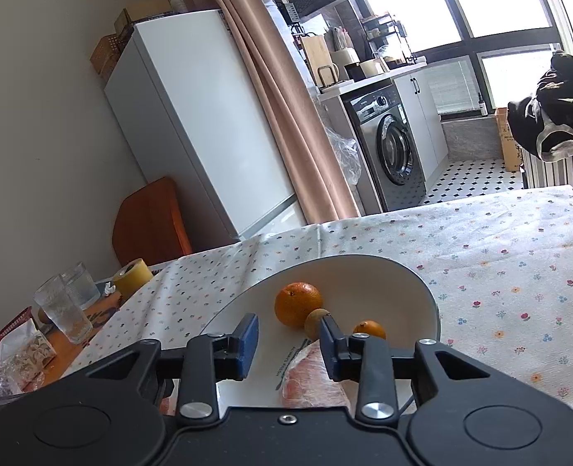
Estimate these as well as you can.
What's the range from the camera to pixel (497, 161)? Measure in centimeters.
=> Around 198.2 centimeters
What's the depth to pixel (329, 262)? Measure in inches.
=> Around 11.4 inches
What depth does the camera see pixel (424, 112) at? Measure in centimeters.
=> Around 202.9 centimeters
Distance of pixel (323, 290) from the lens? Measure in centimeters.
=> Around 28.0 centimeters
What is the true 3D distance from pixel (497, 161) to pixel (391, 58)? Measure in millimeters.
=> Around 1161 millimeters
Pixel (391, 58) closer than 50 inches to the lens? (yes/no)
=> No
